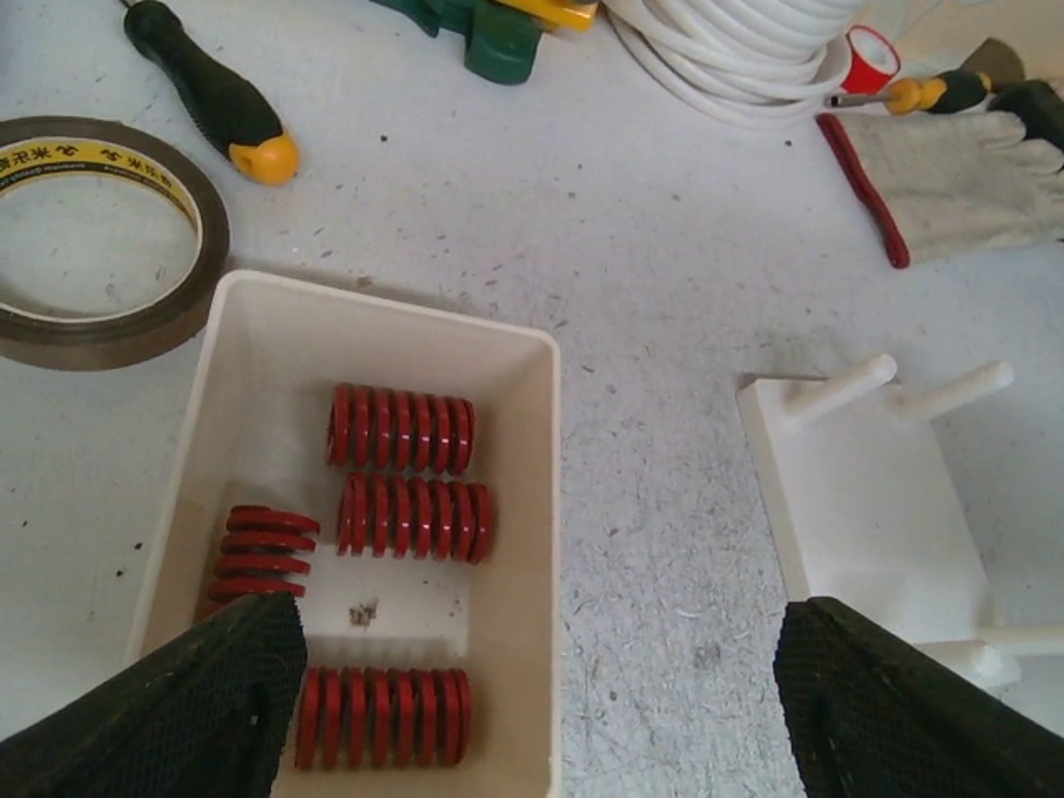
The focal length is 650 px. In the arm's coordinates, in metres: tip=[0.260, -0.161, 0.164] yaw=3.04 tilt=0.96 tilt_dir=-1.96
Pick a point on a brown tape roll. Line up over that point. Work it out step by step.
Brown tape roll: at (42, 148)
Where the gripper would land: (398, 680)
Error right in the picture: about -0.150 m
Error up in the picture: about 0.183 m
Picture right, in the arm's axes = (cos(yaw), sin(yaw)) = (cos(3.04), sin(3.04)) = (-0.995, 0.101)
Picture up, in the arm's axes = (-sin(yaw), cos(yaw)) = (-0.101, -0.995)
Move = error right * picture right + error up * picture up = -0.150 * (-0.995, 0.101) + 0.183 * (-0.101, -0.995) = (0.131, -0.197) m
Goal = tip + move = (0.260, -0.161) + (0.131, -0.197) = (0.391, -0.358) m
Distance to move = sqrt(0.131^2 + (-0.197)^2) = 0.237 m
Lined up before moving (within 0.02 m)? 0.237 >= 0.02, so no
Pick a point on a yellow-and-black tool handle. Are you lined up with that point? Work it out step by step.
Yellow-and-black tool handle: at (235, 117)
Where the gripper would land: (398, 680)
Error right in the picture: about -0.088 m
Error up in the picture: about 0.212 m
Picture right, in the arm's axes = (cos(yaw), sin(yaw)) = (cos(3.04), sin(3.04)) = (-0.995, 0.101)
Picture up, in the arm's axes = (-sin(yaw), cos(yaw)) = (-0.101, -0.995)
Move = error right * picture right + error up * picture up = -0.088 * (-0.995, 0.101) + 0.212 * (-0.101, -0.995) = (0.066, -0.220) m
Goal = tip + move = (0.260, -0.161) + (0.066, -0.220) = (0.326, -0.381) m
Distance to move = sqrt(0.066^2 + (-0.220)^2) = 0.230 m
Lined up (within 0.02 m)? 0.230 >= 0.02, so no
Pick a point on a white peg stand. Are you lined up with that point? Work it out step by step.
White peg stand: at (866, 516)
Where the gripper would land: (398, 680)
Error right in the picture: about 0.242 m
Error up in the picture: about 0.084 m
Picture right, in the arm's axes = (cos(yaw), sin(yaw)) = (cos(3.04), sin(3.04)) = (-0.995, 0.101)
Picture up, in the arm's axes = (-sin(yaw), cos(yaw)) = (-0.101, -0.995)
Move = error right * picture right + error up * picture up = 0.242 * (-0.995, 0.101) + 0.084 * (-0.101, -0.995) = (-0.249, -0.059) m
Goal = tip + move = (0.260, -0.161) + (-0.249, -0.059) = (0.011, -0.220) m
Distance to move = sqrt((-0.249)^2 + (-0.059)^2) = 0.256 m
Lined up (within 0.02 m)? 0.256 >= 0.02, so no
